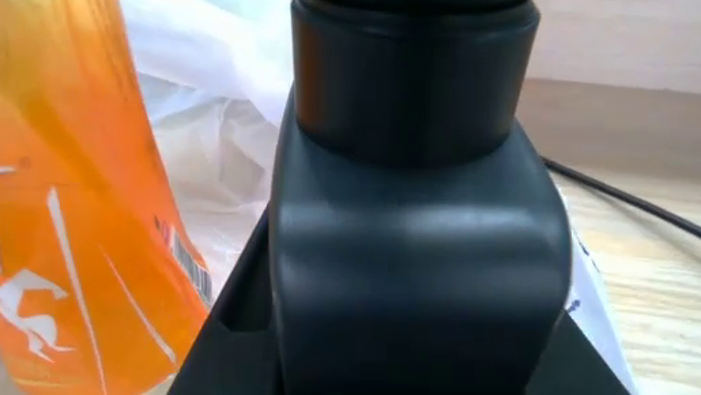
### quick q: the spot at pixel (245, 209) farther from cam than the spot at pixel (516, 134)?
Yes

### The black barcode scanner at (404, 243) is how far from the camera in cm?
5

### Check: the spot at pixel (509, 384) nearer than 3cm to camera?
No

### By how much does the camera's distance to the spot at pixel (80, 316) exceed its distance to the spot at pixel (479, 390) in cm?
5

